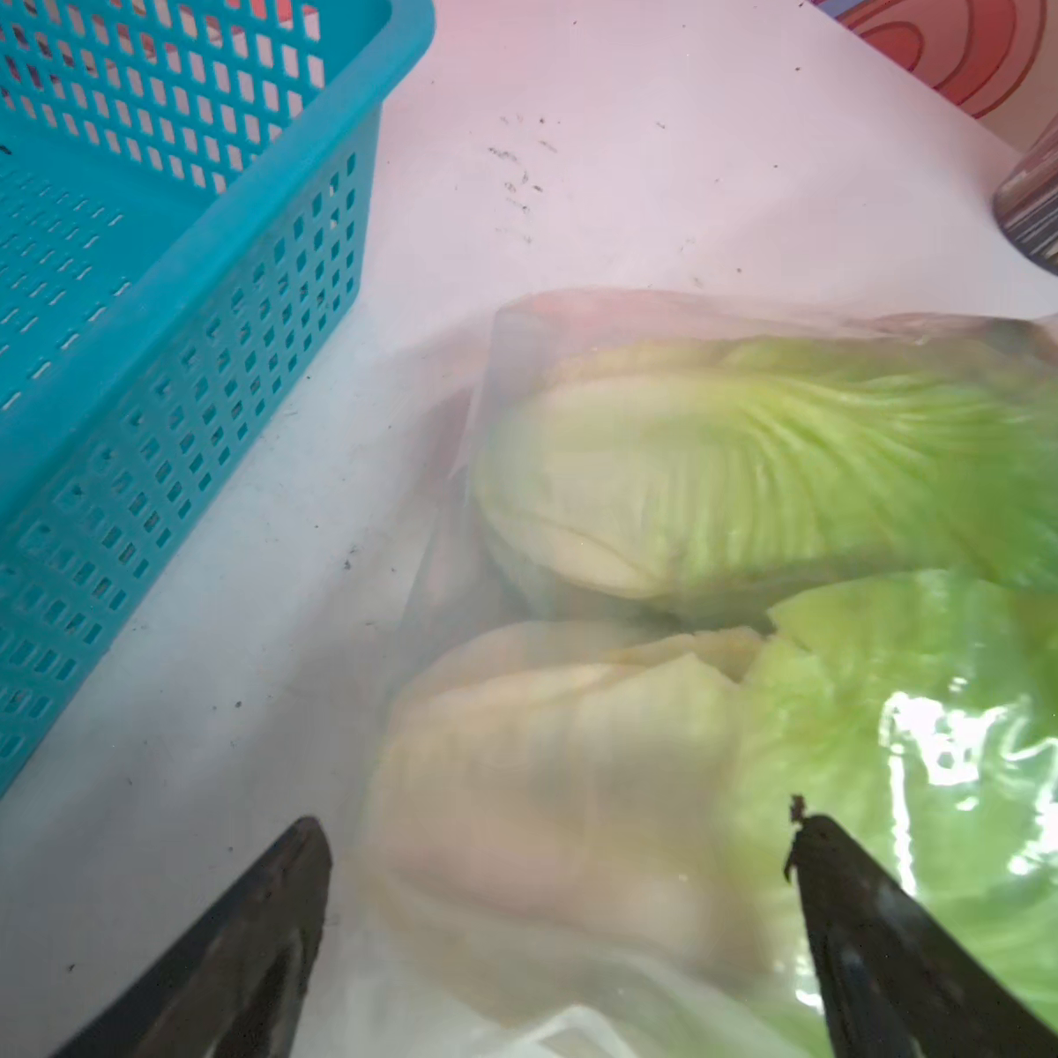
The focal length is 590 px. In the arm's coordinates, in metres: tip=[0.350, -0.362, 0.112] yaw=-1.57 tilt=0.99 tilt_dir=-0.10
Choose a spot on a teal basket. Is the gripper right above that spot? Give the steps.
Teal basket: pixel (40, 204)
Where the gripper would land: (511, 863)
Offset right in the image ≈ -0.222 m
Offset up in the image ≈ 0.244 m
Image right, in the arm's axes = (cos(yaw), sin(yaw)) = (cos(-1.57), sin(-1.57)) = (0.001, -1.000)
Image up, in the arm's axes = (-sin(yaw), cos(yaw)) = (1.000, 0.001)
Move = offset right · image right + offset up · image up = -0.222 · (0.001, -1.000) + 0.244 · (1.000, 0.001) = (0.244, 0.222) m
Goal = tip + move = (0.350, -0.362) + (0.244, 0.222) = (0.594, -0.140) m
Distance to move = √(0.244² + 0.222²) = 0.330 m
Lined up (within 0.02 m)? 0.330 ≥ 0.02, so no
